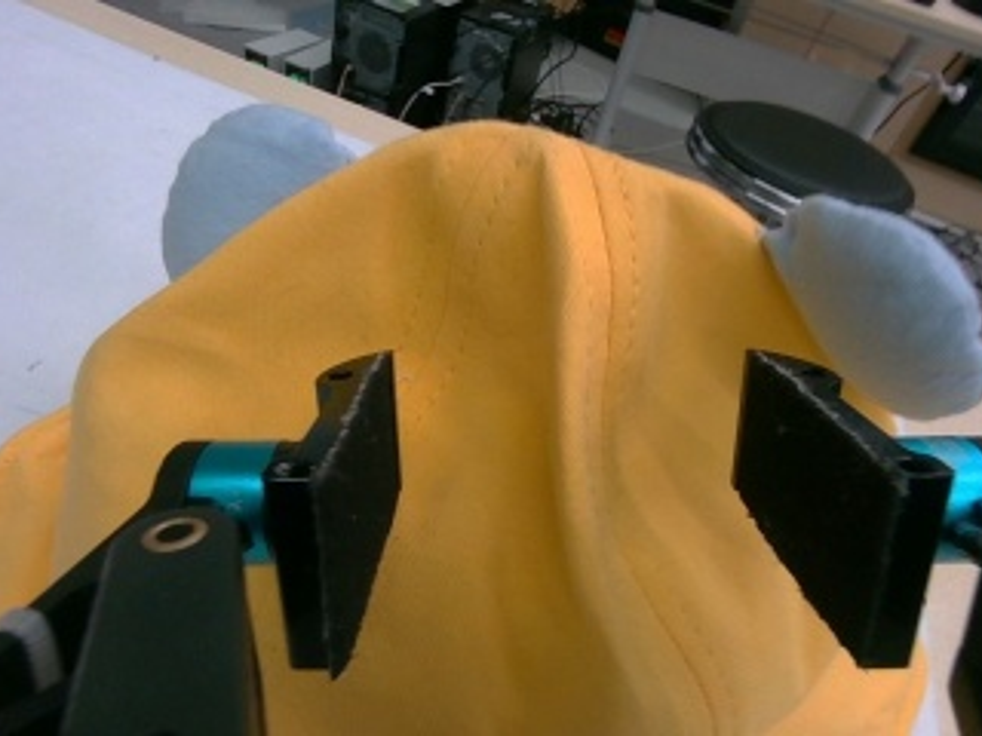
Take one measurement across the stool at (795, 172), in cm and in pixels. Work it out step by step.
True size ≈ 27.4 cm
Opposite edges: (692, 131), (889, 210)
Apparent size = √((889 - 692)² + (210 - 131)²) = 212 px
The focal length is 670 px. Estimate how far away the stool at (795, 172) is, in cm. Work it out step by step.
Depth = focal length · true size / apparent size = 670 · 27.4 / 212 = 86.6 cm
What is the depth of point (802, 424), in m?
0.082
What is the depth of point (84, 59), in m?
0.334
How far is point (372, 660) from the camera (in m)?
0.104
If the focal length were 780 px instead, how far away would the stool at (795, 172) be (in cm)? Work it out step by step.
Depth = focal length · true size / apparent size = 780 · 27.4 / 212 = 100.8 cm
